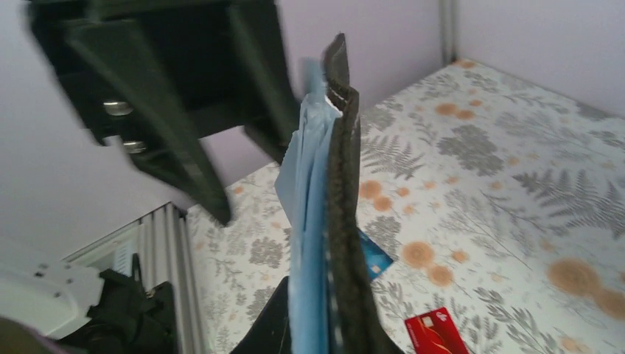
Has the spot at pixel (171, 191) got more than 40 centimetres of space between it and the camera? Yes.
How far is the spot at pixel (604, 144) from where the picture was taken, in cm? 46.1 centimetres.
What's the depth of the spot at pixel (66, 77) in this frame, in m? 0.127 metres.
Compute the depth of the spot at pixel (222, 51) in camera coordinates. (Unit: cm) 14.4 centimetres.
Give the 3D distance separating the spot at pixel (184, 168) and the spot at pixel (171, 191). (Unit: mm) 642 millimetres.
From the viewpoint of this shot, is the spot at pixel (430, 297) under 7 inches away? No.
